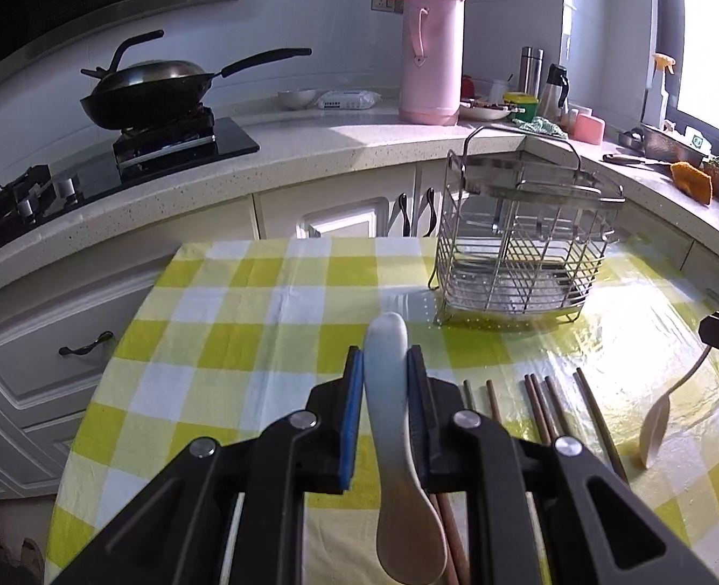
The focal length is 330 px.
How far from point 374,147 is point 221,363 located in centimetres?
37.6

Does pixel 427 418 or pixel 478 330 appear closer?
pixel 427 418

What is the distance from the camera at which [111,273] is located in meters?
0.406

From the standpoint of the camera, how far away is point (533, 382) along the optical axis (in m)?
0.247

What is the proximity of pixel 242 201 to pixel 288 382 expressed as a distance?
298mm

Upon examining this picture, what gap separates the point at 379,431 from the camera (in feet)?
0.344

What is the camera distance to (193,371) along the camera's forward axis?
0.269 metres

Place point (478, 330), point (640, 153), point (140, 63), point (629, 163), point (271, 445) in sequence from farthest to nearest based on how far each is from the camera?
1. point (640, 153)
2. point (629, 163)
3. point (140, 63)
4. point (478, 330)
5. point (271, 445)

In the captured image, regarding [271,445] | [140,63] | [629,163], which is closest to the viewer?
[271,445]

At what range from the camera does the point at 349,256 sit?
404 mm

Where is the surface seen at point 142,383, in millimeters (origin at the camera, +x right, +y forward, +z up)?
(-203, 254, -86)

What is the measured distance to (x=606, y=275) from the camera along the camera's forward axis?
36.3 cm

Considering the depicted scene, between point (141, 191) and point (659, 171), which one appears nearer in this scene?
point (141, 191)

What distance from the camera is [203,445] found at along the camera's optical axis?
0.072 m

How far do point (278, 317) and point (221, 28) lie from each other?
890 millimetres

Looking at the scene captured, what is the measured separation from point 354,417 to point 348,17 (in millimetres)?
1139

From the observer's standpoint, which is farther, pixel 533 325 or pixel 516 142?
pixel 516 142

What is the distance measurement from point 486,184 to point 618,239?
528 mm

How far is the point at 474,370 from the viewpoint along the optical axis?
0.267m

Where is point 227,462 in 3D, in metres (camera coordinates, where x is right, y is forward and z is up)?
(-0.035, 0.073, -0.044)

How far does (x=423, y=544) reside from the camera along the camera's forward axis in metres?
0.092

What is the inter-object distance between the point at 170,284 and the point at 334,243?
219 millimetres

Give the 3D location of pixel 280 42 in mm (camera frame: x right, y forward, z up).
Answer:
(-251, 763, 733)
